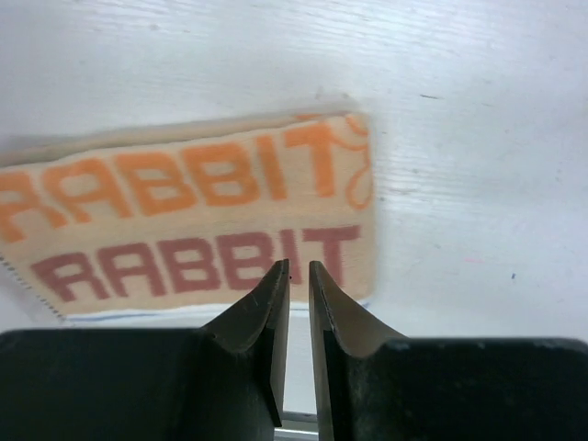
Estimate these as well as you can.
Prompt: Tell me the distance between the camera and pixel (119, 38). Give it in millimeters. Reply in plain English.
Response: The z-distance from the camera to pixel (119, 38) is 197 millimetres.

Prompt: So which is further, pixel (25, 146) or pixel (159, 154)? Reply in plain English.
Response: Out of pixel (25, 146) and pixel (159, 154), the one further from the camera is pixel (25, 146).

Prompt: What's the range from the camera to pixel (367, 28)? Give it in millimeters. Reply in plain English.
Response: The depth of pixel (367, 28) is 191 millimetres.

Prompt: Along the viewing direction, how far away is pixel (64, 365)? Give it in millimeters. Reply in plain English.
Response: The distance from the camera to pixel (64, 365) comes out to 32 millimetres.

